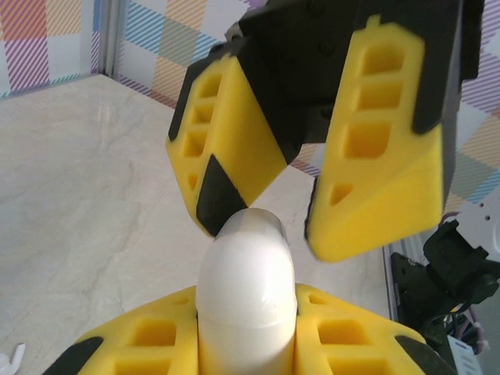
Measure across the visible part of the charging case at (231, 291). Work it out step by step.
Actual size ≈ 2.0 cm
Endpoints: (196, 291), (294, 291)
Size in pixels = 294 - 196 = 98 px
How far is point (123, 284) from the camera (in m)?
0.337
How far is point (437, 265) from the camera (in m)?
0.409
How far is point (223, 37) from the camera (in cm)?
67.0
